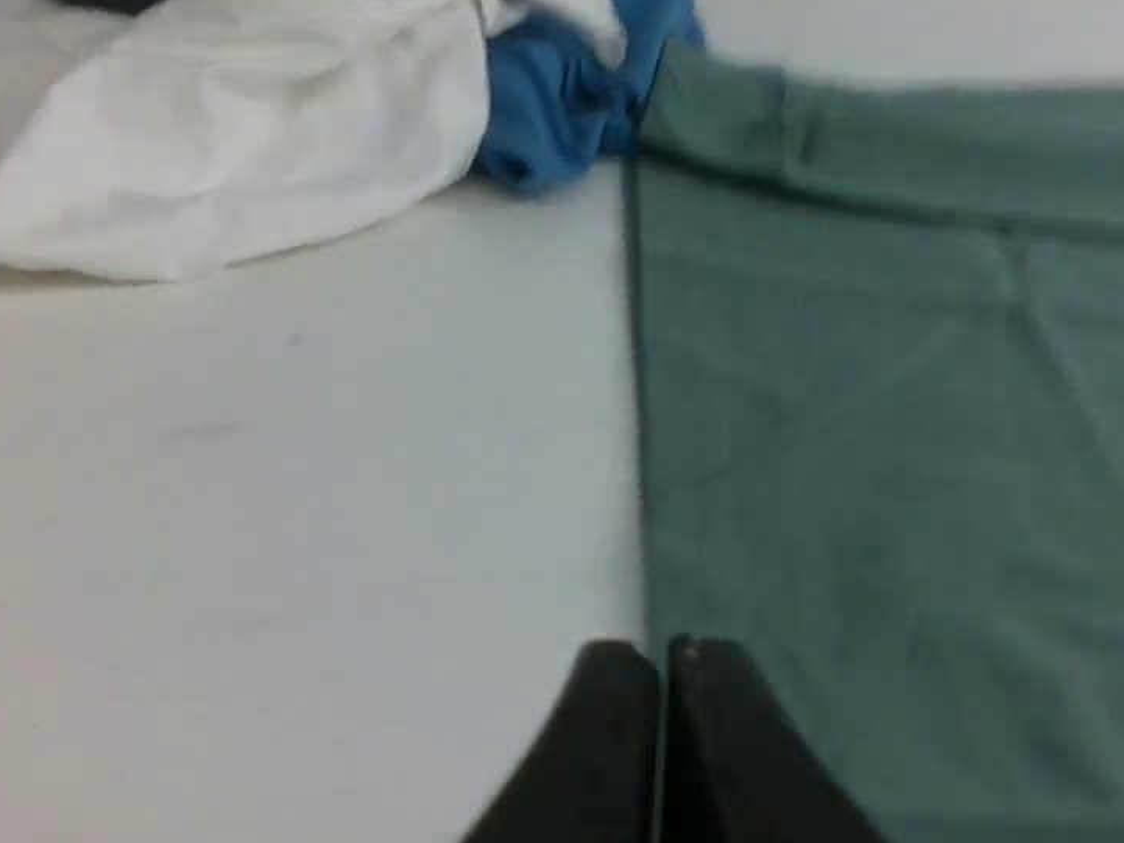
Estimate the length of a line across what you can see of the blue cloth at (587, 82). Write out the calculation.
True span: about 6.2 cm
Edges: (539, 13), (633, 148)
Span in pixels = sqrt((633 - 539)^2 + (148 - 13)^2) = 165 px
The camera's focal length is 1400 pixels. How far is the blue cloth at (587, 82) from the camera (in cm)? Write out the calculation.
Distance from the camera = focal length * true span / span in pixels = 1400 * 6.2 / 165 = 52.6 cm
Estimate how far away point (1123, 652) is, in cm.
36.2
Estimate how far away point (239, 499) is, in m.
0.36
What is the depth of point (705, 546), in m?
0.37
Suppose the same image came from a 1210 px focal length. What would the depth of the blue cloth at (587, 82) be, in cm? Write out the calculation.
Distance from the camera = focal length * true span / span in pixels = 1210 * 6.2 / 165 = 45.5 cm
